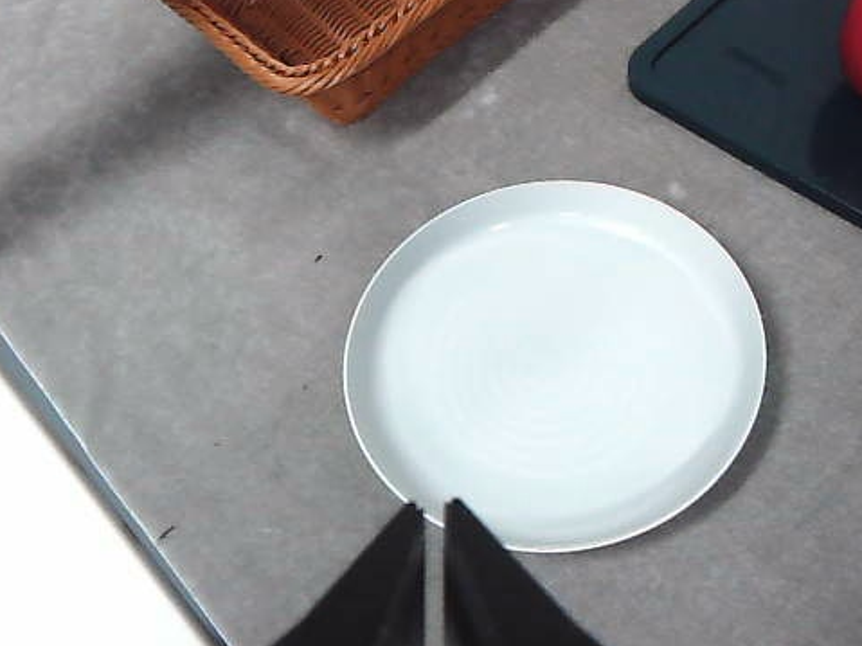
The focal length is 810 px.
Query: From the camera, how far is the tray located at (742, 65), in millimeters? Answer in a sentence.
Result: Along the camera's viewing axis, the tray located at (742, 65) is 434 millimeters out.
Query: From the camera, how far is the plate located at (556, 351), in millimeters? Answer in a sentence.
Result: Along the camera's viewing axis, the plate located at (556, 351) is 376 millimeters out.
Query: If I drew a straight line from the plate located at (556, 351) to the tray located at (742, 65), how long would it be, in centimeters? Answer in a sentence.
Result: Measured in 3D, the distance from the plate located at (556, 351) to the tray located at (742, 65) is 19.4 centimeters.
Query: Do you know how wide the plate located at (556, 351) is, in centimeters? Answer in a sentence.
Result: The real width of the plate located at (556, 351) is roughly 18.4 centimeters.
